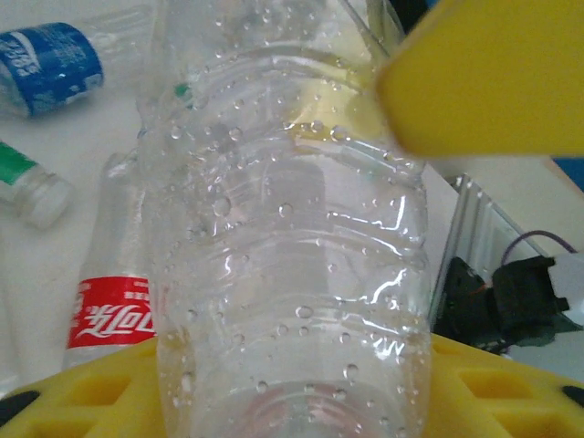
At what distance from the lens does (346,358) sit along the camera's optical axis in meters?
0.060

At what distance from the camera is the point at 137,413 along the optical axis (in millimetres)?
60

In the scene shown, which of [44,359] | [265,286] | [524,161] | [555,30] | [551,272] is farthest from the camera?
[524,161]

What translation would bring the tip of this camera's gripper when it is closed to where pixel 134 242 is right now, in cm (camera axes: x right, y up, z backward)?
(-11.9, 1.7, -17.3)

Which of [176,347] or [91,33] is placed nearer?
[176,347]

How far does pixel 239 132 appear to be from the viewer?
0.249 ft

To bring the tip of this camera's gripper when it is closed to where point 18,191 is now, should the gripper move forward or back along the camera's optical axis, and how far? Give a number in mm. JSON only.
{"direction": "forward", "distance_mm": 158}

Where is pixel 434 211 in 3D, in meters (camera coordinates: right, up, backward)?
(0.231, 0.012, -0.581)

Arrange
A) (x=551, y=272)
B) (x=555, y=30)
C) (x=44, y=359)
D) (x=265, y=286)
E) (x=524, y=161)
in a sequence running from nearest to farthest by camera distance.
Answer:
(x=555, y=30) < (x=265, y=286) < (x=44, y=359) < (x=551, y=272) < (x=524, y=161)

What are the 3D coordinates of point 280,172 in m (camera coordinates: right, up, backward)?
(-0.002, 0.009, -0.072)

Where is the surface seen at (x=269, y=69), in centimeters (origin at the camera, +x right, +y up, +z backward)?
(-0.5, 3.3, -8.0)

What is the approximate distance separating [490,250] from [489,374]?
0.629 metres

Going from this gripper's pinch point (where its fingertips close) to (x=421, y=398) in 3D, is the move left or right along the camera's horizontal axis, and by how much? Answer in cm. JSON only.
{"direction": "right", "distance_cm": 2.2}

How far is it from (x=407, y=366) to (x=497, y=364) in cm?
2.2

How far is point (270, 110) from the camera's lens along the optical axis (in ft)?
0.252

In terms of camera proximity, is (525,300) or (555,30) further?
(525,300)

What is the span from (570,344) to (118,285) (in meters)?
0.723

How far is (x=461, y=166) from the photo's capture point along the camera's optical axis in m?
0.688

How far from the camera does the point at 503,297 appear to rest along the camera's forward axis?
401 mm

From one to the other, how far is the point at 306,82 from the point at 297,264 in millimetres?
40

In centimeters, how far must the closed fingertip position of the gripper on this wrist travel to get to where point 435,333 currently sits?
43.7

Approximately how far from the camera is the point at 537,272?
38.2 centimetres

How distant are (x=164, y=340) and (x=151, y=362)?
11 mm

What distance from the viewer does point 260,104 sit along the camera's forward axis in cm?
7.8

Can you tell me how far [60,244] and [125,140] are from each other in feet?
0.396

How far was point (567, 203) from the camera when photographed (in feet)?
2.100
